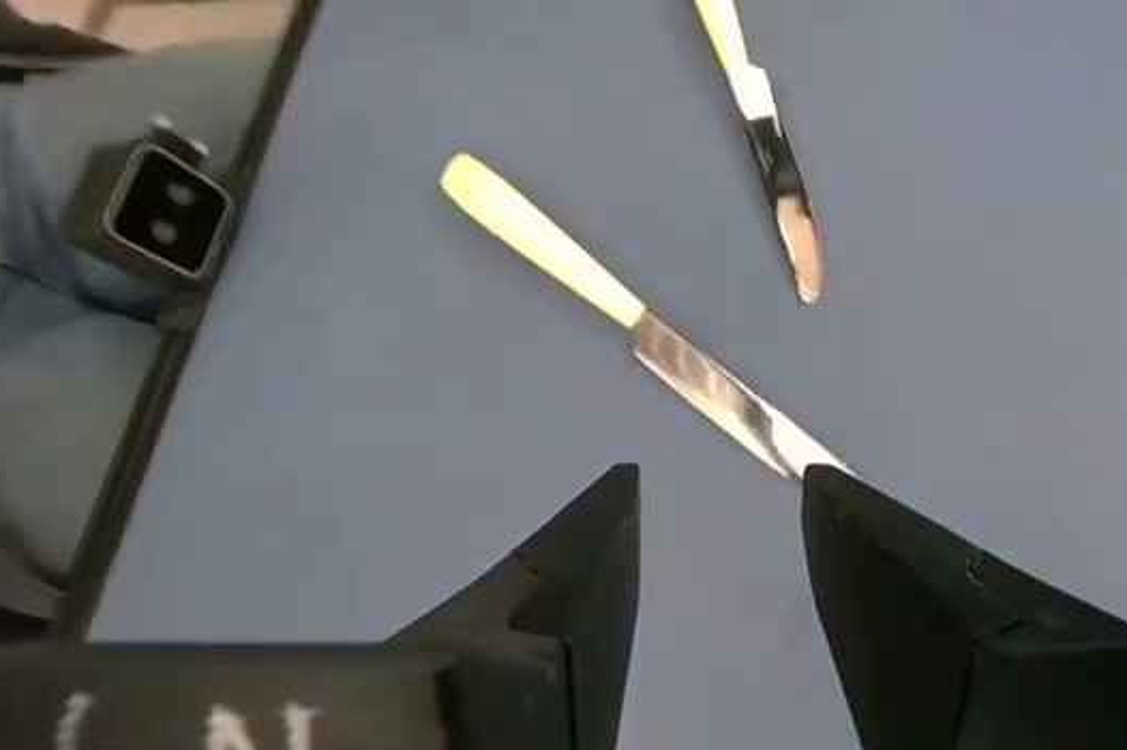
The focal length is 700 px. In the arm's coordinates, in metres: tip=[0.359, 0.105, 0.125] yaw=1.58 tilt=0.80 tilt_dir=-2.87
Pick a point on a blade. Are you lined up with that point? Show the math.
Blade: pixel (682, 365)
Going straight down, the gripper lands at: (808, 594)
Error right in the picture ~ -0.037 m
Error up in the picture ~ 0.079 m
Picture right, in the arm's axes = (cos(yaw), sin(yaw)) = (cos(1.58), sin(1.58)) = (-0.009, 1.000)
Picture up, in the arm's axes = (-sin(yaw), cos(yaw)) = (-1.000, -0.009)
Move = error right * picture right + error up * picture up = -0.037 * (-0.009, 1.000) + 0.079 * (-1.000, -0.009) = (-0.079, -0.038) m
Target = tip + move = (0.359, 0.105) + (-0.079, -0.038) = (0.280, 0.067) m
Distance to move = sqrt((-0.079)**2 + (-0.038)**2) = 0.088 m
Lined up (within 0.02 m)? 0.088 >= 0.02, so no
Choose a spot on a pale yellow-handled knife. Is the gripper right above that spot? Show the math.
Pale yellow-handled knife: pixel (476, 189)
Going straight down, the gripper lands at: (808, 594)
Error right in the picture ~ -0.119 m
Error up in the picture ~ 0.160 m
Picture right, in the arm's axes = (cos(yaw), sin(yaw)) = (cos(1.58), sin(1.58)) = (-0.009, 1.000)
Picture up, in the arm's axes = (-sin(yaw), cos(yaw)) = (-1.000, -0.009)
Move = error right * picture right + error up * picture up = -0.119 * (-0.009, 1.000) + 0.160 * (-1.000, -0.009) = (-0.159, -0.120) m
Target = tip + move = (0.359, 0.105) + (-0.159, -0.120) = (0.200, -0.015) m
Distance to move = sqrt((-0.159)**2 + (-0.120)**2) = 0.199 m
Lined up (within 0.02 m)? 0.199 >= 0.02, so no
